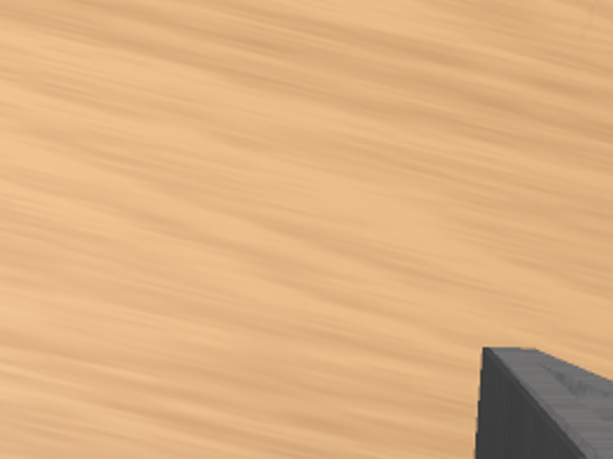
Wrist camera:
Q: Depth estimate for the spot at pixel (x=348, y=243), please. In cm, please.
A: 15.2 cm
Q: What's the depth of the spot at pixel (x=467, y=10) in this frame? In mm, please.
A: 161 mm
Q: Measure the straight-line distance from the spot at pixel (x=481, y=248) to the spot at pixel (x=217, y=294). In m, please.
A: 0.029 m
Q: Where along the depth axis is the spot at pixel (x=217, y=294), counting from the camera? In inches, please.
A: 5.8 in
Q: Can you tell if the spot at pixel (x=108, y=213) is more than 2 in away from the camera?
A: yes
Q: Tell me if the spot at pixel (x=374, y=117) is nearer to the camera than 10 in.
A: yes
